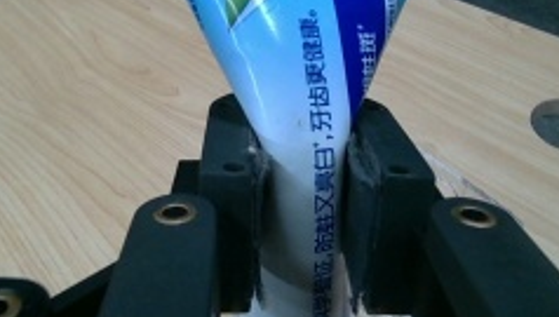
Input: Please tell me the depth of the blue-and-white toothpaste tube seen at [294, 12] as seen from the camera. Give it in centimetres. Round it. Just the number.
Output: 8
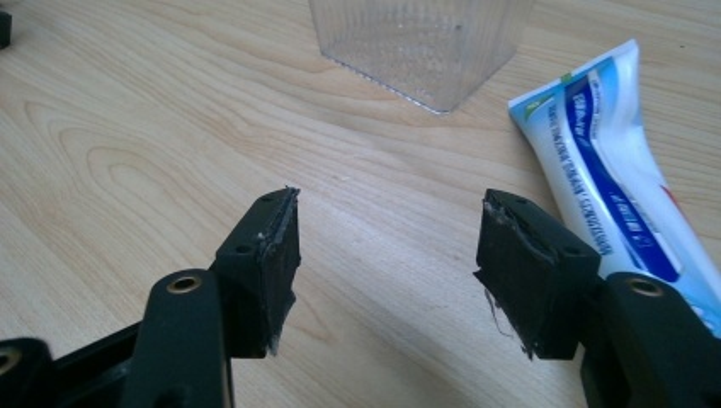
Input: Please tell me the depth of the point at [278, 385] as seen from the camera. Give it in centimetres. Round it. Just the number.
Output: 13
